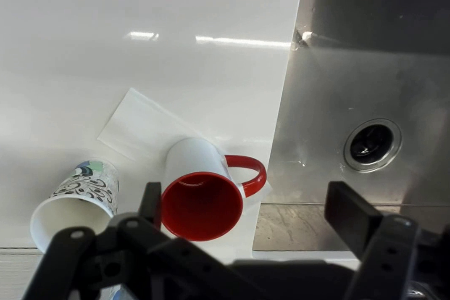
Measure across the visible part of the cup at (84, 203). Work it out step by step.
Physical size ≈ 12.5 cm
Opposite edges: (40, 249), (117, 170)
Apparent size = √((117 - 40)² + (249 - 170)²) = 110 px
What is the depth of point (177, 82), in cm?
36.4
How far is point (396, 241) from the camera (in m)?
0.10
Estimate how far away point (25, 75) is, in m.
0.35
